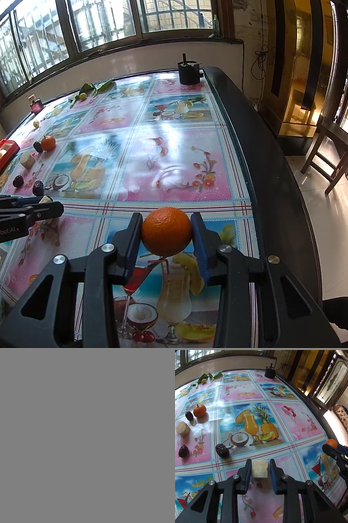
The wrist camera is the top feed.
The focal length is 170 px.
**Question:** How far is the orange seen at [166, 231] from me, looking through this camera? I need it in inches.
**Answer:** 3.8

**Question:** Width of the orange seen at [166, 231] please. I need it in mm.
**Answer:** 34

